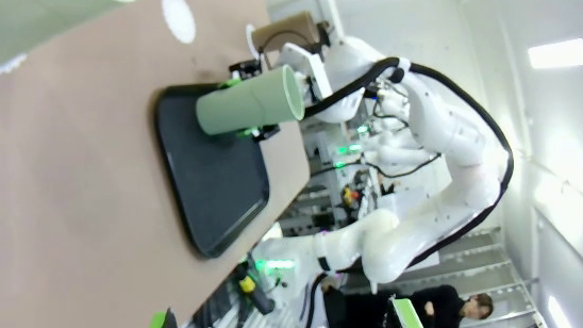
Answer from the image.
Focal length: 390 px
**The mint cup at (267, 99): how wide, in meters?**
Approximately 0.069 m.

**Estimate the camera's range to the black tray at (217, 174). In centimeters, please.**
Its depth is about 65.1 cm.

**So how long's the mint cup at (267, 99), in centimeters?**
Roughly 17.6 cm.

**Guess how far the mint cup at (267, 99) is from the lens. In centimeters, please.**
Roughly 56.3 cm.

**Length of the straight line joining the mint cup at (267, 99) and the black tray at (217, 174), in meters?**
0.162 m

